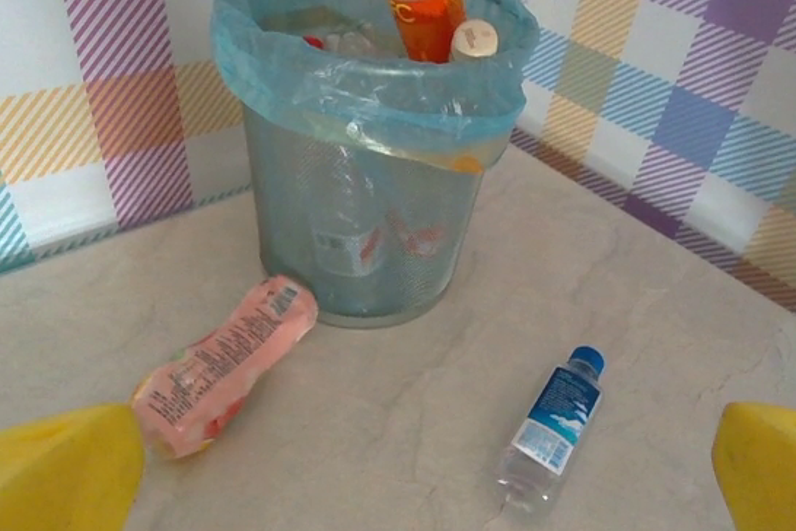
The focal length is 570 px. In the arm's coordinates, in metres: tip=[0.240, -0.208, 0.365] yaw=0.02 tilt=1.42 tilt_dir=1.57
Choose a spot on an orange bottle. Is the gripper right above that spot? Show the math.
Orange bottle: at (424, 12)
Where the gripper would land: below the picture
Gap right in the picture ≈ 0.006 m
Gap up in the picture ≈ 0.372 m
Picture right, in the arm's axes = (cos(yaw), sin(yaw)) = (cos(0.02), sin(0.02)) = (1.000, 0.020)
Picture up, in the arm's axes = (-sin(yaw), cos(yaw)) = (-0.020, 1.000)
Move = gap right × picture right + gap up × picture up = 0.006 × (1.000, 0.020) + 0.372 × (-0.020, 1.000) = (-0.001, 0.372) m
Goal = tip + move = (0.240, -0.208) + (-0.001, 0.372) = (0.239, 0.164) m
Distance to move = √((-0.001)² + 0.372²) = 0.372 m
Lined up (within 0.02 m)? 0.372 ≥ 0.02, so no
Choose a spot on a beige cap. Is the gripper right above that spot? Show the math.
Beige cap: at (474, 41)
Where the gripper would land: below the picture
Gap right in the picture ≈ 0.044 m
Gap up in the picture ≈ 0.356 m
Picture right, in the arm's axes = (cos(yaw), sin(yaw)) = (cos(0.02), sin(0.02)) = (1.000, 0.020)
Picture up, in the arm's axes = (-sin(yaw), cos(yaw)) = (-0.020, 1.000)
Move = gap right × picture right + gap up × picture up = 0.044 × (1.000, 0.020) + 0.356 × (-0.020, 1.000) = (0.037, 0.357) m
Goal = tip + move = (0.240, -0.208) + (0.037, 0.357) = (0.277, 0.149) m
Distance to move = √(0.037² + 0.357²) = 0.359 m
Lined up (within 0.02 m)? 0.359 ≥ 0.02, so no
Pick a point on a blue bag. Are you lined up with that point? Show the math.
Blue bag: at (279, 56)
Where the gripper would land: below the picture
Gap right in the picture ≈ -0.088 m
Gap up in the picture ≈ 0.315 m
Picture right, in the arm's axes = (cos(yaw), sin(yaw)) = (cos(0.02), sin(0.02)) = (1.000, 0.020)
Picture up, in the arm's axes = (-sin(yaw), cos(yaw)) = (-0.020, 1.000)
Move = gap right × picture right + gap up × picture up = -0.088 × (1.000, 0.020) + 0.315 × (-0.020, 1.000) = (-0.094, 0.313) m
Goal = tip + move = (0.240, -0.208) + (-0.094, 0.313) = (0.146, 0.105) m
Distance to move = √((-0.094)² + 0.313²) = 0.327 m
Lined up (within 0.02 m)? 0.327 ≥ 0.02, so no
